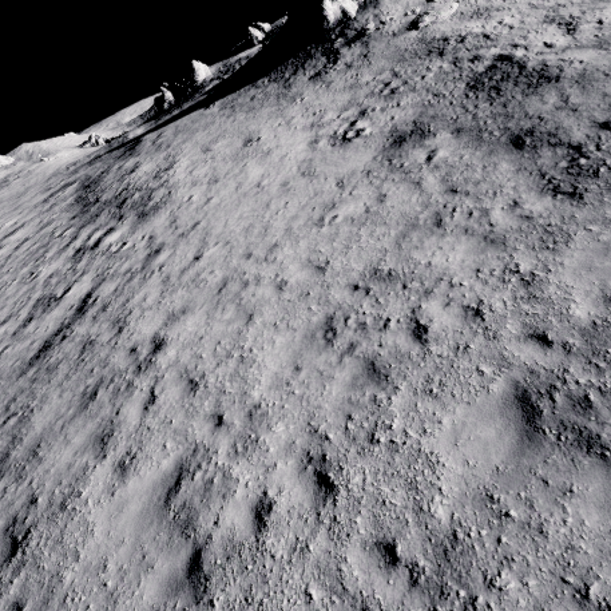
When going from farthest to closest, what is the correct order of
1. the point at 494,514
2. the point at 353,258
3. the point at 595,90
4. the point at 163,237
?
the point at 163,237
the point at 595,90
the point at 353,258
the point at 494,514

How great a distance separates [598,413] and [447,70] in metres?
18.2

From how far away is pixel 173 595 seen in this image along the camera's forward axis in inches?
219

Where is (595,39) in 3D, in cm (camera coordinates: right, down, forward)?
(1046, -943, 1602)

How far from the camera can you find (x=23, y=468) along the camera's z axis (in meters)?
8.94

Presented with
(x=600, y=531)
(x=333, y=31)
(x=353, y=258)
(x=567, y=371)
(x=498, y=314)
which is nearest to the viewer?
(x=600, y=531)

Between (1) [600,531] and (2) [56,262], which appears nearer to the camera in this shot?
(1) [600,531]

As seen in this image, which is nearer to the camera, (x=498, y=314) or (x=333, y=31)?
(x=498, y=314)

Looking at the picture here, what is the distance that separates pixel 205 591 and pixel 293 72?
1161 inches

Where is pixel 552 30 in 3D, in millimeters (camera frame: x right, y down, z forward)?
(10172, -11123, 18395)

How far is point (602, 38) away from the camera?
52.1 ft

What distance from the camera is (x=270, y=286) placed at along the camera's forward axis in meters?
11.0

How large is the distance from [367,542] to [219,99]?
1290 inches

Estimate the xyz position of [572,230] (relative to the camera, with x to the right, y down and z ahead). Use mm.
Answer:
(5370, -1458, 8523)

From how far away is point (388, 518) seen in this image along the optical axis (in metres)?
5.33

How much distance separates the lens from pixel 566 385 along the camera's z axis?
589 cm

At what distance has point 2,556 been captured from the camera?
7268 mm

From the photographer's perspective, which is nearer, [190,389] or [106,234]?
[190,389]

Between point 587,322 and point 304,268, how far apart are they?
646 centimetres

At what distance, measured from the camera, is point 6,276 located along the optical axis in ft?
62.2

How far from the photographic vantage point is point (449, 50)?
21.4 metres

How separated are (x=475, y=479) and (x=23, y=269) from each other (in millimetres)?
19771

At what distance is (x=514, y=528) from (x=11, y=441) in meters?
10.5
